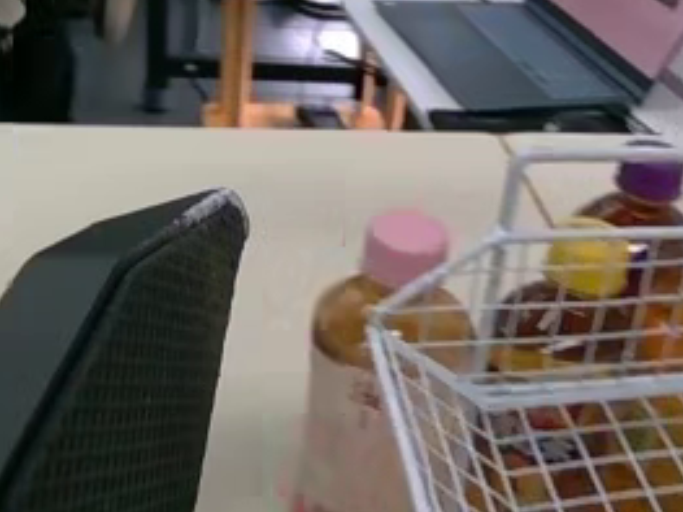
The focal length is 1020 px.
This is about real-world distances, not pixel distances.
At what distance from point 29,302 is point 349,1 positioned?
126.7 centimetres

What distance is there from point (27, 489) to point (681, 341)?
0.34 m

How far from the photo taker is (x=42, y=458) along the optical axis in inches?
2.58

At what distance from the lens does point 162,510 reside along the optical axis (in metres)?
0.09

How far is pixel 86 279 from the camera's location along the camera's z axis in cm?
7.7

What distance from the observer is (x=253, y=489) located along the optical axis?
464 mm

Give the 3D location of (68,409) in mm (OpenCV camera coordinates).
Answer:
(-17, 9, 68)

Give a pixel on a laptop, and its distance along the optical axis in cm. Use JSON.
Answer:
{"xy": [567, 6], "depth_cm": 125.1}

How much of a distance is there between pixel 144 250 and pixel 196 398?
0.02 m

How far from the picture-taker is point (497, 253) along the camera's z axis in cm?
27.3

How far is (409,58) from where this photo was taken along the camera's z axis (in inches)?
45.25

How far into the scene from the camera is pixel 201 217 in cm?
9.6

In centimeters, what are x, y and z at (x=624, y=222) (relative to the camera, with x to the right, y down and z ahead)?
(12.1, -1.3, 42.8)

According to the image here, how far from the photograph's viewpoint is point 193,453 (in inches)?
3.68
